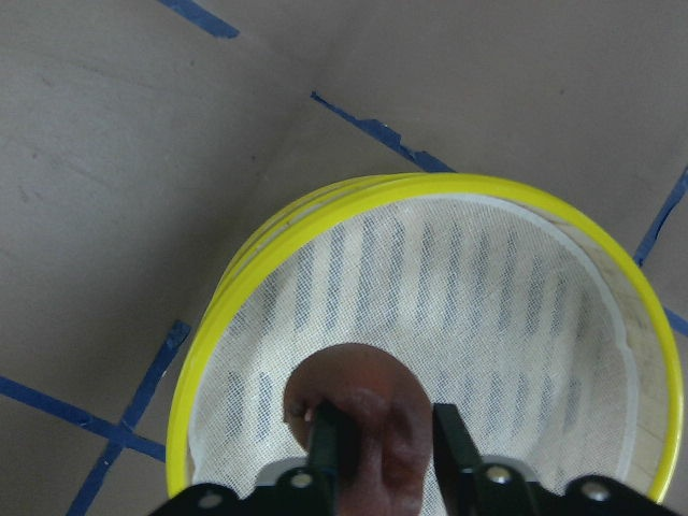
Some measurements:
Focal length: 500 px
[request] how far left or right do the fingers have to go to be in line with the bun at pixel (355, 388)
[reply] left 1.0 cm
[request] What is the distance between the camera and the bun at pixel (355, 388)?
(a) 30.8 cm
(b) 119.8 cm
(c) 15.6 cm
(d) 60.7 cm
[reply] (c) 15.6 cm
